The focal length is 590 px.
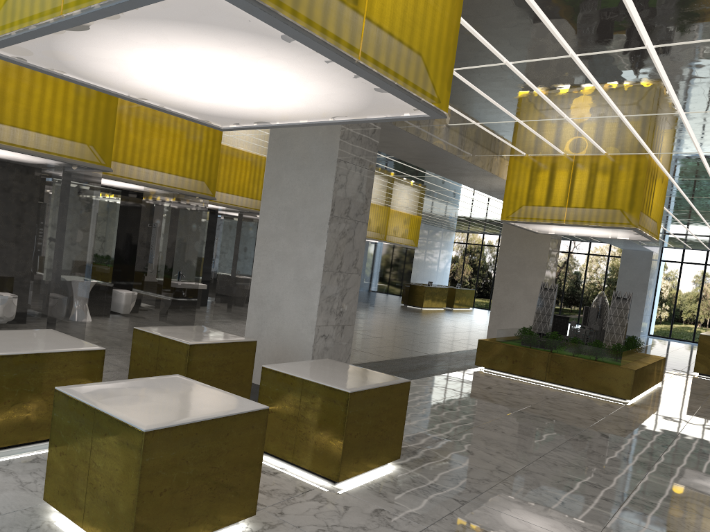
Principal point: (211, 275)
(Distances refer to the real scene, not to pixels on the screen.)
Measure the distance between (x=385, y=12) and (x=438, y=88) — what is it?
1189 mm

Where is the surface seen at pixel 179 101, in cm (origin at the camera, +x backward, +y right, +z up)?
(-663, -35, 195)

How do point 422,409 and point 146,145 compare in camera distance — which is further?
point 146,145

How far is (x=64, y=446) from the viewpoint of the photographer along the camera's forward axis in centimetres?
522

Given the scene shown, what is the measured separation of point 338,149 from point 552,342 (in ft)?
30.8

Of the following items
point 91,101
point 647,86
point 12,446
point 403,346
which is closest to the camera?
point 12,446

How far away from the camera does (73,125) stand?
11834mm

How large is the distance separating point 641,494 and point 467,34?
659 centimetres

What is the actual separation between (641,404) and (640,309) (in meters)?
28.0

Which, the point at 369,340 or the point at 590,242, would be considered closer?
the point at 369,340

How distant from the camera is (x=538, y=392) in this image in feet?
46.6

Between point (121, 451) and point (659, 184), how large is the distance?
16743 millimetres

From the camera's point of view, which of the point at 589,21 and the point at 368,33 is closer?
the point at 368,33

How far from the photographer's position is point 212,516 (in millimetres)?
5175

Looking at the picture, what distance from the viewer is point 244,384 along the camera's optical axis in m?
9.44

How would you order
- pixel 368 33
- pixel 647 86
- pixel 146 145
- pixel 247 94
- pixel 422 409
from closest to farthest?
pixel 368 33
pixel 247 94
pixel 647 86
pixel 422 409
pixel 146 145

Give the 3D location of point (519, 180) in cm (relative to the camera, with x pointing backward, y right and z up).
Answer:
(-1570, 820, 251)

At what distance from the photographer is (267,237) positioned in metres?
11.5

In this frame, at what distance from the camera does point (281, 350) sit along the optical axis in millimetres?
11122

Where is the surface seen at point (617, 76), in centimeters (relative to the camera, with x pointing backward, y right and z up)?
(-905, 622, 304)

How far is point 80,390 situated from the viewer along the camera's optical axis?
211 inches

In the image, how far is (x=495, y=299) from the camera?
70.8 feet

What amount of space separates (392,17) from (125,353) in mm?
9459
